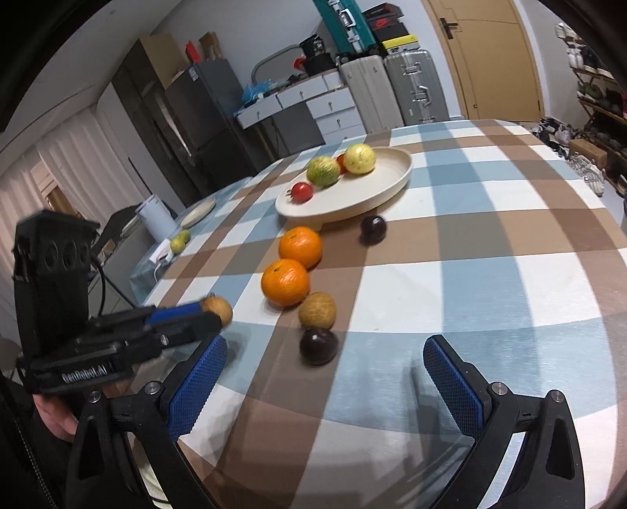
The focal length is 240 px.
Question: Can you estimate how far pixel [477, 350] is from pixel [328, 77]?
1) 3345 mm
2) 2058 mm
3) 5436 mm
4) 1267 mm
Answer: 2) 2058 mm

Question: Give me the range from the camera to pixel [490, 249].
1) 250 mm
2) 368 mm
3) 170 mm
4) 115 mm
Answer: 3) 170 mm

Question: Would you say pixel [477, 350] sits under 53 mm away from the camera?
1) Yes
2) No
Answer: 2) No

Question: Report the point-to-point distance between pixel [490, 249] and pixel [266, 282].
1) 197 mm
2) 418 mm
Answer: 1) 197 mm

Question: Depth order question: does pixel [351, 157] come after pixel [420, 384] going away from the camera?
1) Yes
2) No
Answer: 1) Yes

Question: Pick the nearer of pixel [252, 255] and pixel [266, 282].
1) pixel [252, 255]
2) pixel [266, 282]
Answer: 2) pixel [266, 282]

